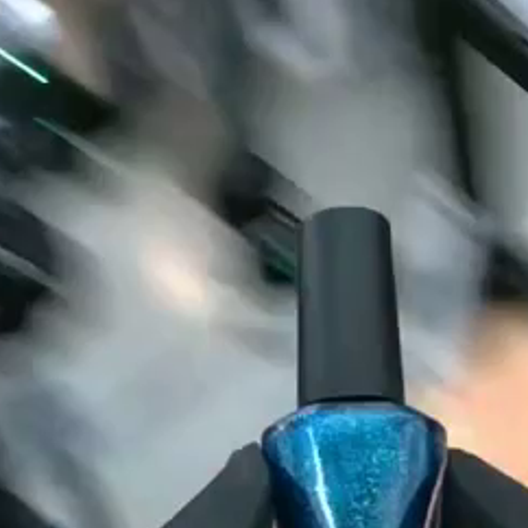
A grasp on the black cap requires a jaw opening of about 1.5 cm.
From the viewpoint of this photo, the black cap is 10.3 cm away.
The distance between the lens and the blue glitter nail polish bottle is 9.0 cm.
